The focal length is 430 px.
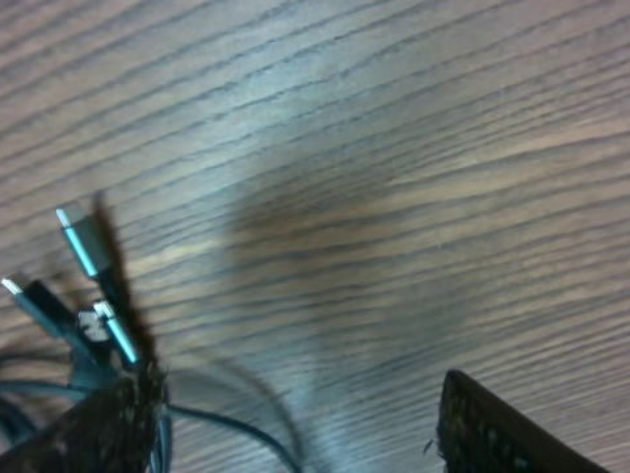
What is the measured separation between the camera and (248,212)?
0.566ft

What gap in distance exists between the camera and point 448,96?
0.167 m

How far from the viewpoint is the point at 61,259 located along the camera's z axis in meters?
0.173

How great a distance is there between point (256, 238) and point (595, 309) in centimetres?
14.8

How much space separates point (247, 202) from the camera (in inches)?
6.76

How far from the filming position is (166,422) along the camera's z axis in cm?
18.7

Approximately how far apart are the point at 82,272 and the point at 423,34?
0.166 m

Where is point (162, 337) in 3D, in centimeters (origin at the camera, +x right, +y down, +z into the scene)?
(-6.5, 4.3, 18.0)

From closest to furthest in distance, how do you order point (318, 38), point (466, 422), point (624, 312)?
point (466, 422) → point (318, 38) → point (624, 312)

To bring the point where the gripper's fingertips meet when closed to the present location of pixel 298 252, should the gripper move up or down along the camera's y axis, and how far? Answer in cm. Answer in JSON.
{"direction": "up", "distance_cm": 2.8}

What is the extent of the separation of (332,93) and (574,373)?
0.526 feet

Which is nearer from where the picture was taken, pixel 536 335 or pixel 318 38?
pixel 318 38

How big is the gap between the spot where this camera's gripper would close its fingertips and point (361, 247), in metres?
0.090

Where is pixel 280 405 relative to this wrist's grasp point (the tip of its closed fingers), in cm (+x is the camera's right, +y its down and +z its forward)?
(-1.3, 4.0, 9.3)

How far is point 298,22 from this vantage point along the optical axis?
6.32 inches

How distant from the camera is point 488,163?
17.2 cm

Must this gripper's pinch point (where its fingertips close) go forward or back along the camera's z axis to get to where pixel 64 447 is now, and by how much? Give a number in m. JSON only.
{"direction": "back", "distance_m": 0.035}

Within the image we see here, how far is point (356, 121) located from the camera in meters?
0.168

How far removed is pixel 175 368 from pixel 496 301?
141mm

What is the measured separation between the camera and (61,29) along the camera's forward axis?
158mm

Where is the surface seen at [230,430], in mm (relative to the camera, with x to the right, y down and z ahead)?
(-38, 86, 189)

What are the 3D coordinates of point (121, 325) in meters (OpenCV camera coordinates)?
(-0.081, 0.037, 0.176)

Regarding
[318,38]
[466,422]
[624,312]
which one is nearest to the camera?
[466,422]

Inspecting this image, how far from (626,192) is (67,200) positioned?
0.228 meters

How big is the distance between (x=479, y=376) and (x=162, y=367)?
13.9 centimetres

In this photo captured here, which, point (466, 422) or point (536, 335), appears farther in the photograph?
point (536, 335)

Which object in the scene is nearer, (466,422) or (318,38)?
(466,422)
